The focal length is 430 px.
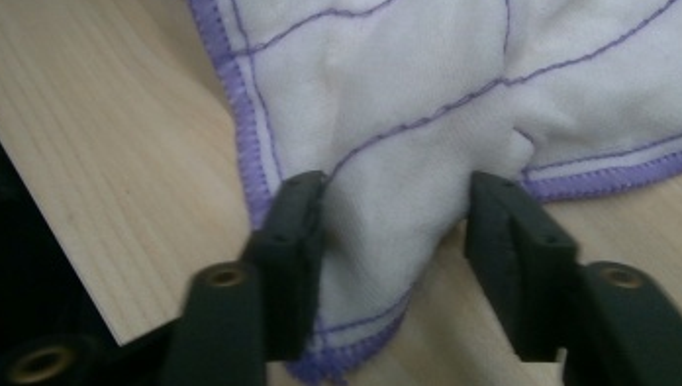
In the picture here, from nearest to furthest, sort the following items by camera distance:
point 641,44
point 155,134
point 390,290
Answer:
point 390,290
point 641,44
point 155,134

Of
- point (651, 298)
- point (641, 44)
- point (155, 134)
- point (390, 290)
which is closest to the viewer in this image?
point (651, 298)

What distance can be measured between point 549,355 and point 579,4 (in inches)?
3.58

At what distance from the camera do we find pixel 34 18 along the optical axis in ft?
0.462

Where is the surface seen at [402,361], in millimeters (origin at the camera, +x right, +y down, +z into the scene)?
(15, 42, 107)

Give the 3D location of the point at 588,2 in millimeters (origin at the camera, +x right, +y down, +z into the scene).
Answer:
(67, -52, 110)

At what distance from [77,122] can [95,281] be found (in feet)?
0.160

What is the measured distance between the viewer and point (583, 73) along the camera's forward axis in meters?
0.098

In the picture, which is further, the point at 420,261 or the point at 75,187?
the point at 75,187

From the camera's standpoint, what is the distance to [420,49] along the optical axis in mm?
92

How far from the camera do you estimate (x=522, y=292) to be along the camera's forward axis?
0.224ft

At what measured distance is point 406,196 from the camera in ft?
0.279

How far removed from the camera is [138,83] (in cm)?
13.2

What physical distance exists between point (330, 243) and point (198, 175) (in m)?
0.053

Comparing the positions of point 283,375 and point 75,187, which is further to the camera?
point 75,187

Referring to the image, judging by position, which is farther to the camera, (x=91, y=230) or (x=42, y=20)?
(x=42, y=20)

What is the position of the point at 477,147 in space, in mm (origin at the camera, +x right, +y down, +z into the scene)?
(28, -9, 87)

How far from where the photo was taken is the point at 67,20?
0.140 metres

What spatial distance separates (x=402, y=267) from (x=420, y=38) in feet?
0.162

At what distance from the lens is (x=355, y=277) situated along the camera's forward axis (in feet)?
0.278

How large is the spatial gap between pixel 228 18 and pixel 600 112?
0.311 ft

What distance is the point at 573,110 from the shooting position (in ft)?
0.312

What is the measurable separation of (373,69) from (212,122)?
0.059m
